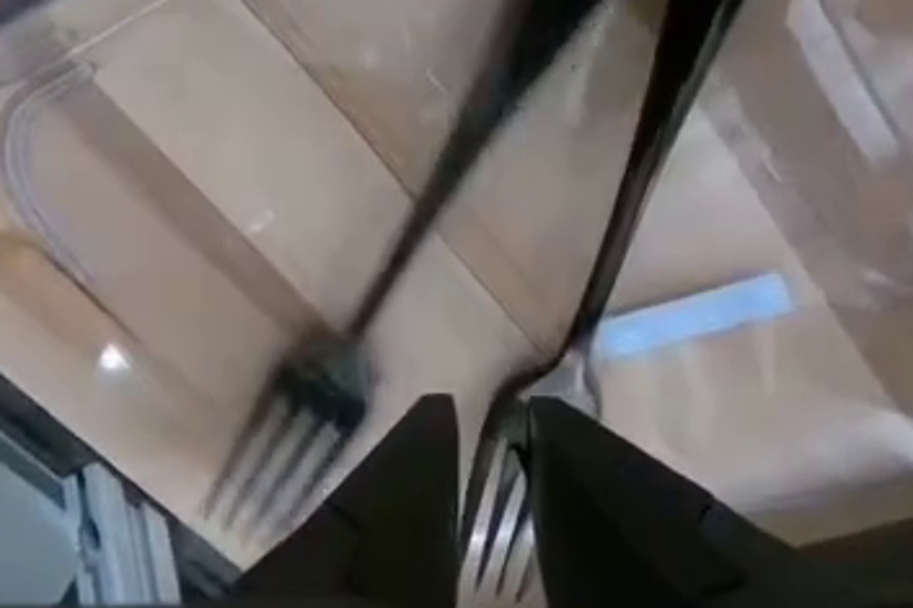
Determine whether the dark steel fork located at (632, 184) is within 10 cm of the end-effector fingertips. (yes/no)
yes

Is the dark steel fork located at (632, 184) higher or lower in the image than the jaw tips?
higher

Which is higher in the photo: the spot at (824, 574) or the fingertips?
the fingertips

